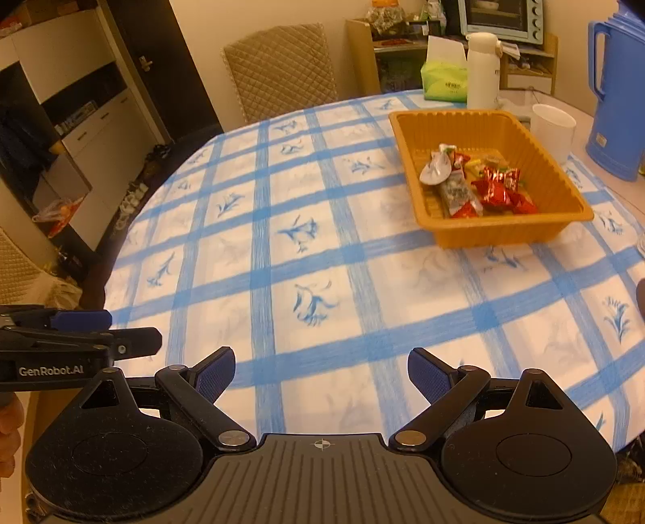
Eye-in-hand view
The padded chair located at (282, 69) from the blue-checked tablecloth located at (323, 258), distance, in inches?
approximately 42.9 inches
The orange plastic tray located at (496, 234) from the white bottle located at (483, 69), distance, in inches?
approximately 15.3 inches
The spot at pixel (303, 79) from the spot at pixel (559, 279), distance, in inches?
approximately 47.6 inches
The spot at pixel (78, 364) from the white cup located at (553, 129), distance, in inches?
approximately 23.3 inches
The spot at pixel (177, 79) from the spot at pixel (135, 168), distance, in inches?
approximately 39.9 inches
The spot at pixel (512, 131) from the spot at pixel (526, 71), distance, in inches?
approximately 39.8 inches
